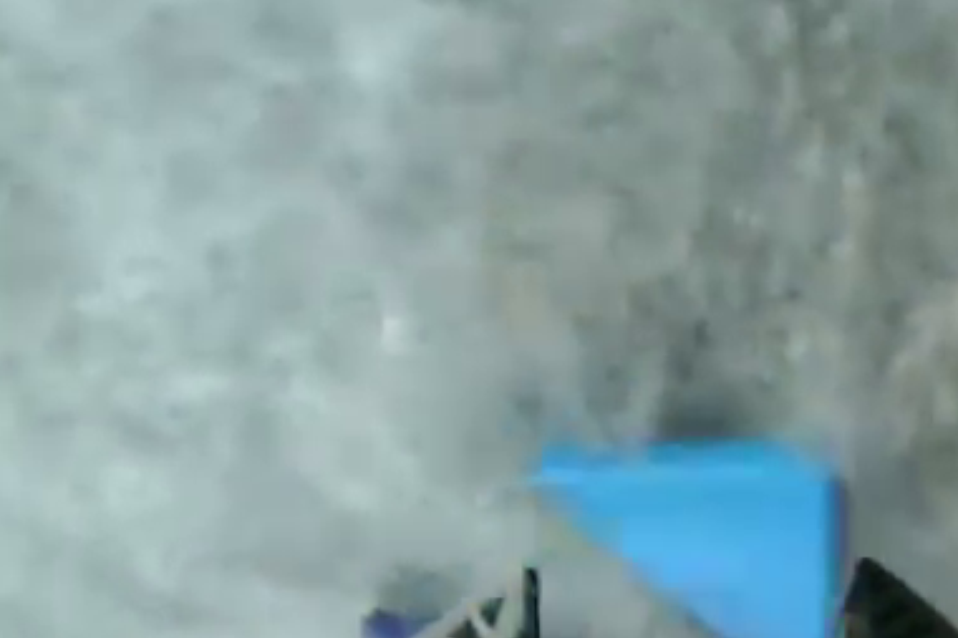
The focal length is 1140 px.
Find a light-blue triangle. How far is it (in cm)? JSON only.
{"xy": [727, 528], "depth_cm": 11.8}
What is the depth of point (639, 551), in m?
0.121
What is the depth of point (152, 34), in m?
0.108
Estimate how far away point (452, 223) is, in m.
0.114
